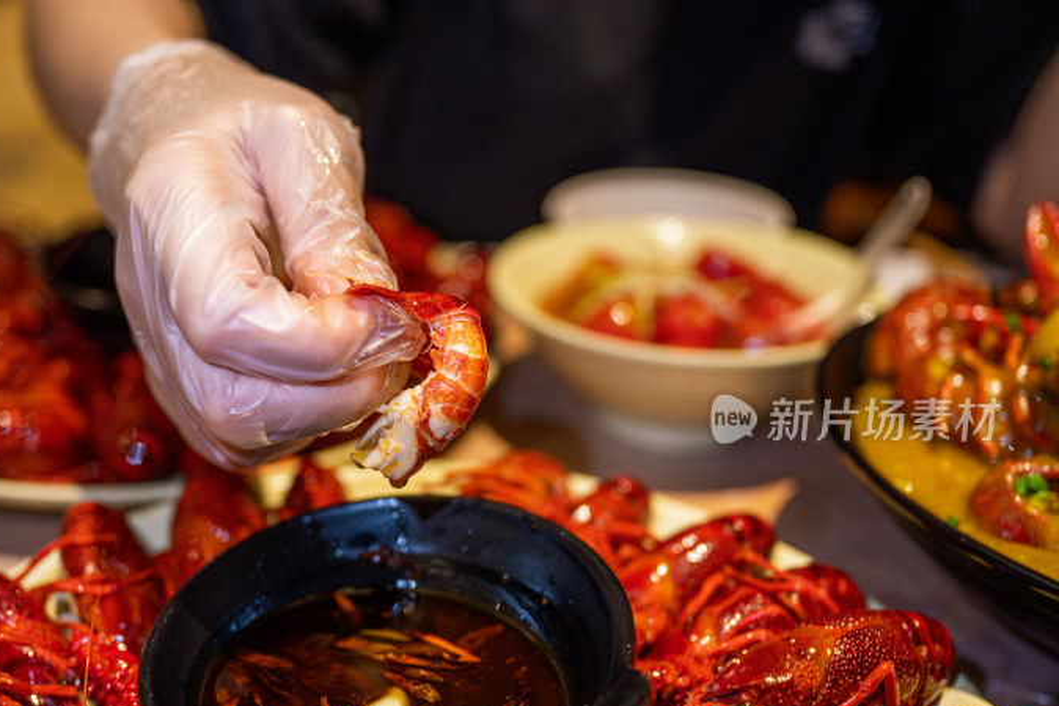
### How far off is the black sauce bowl seen at (426, 562) from the clear plastic glove seen at (231, 246)? Report lengths in inches.
3.7 in

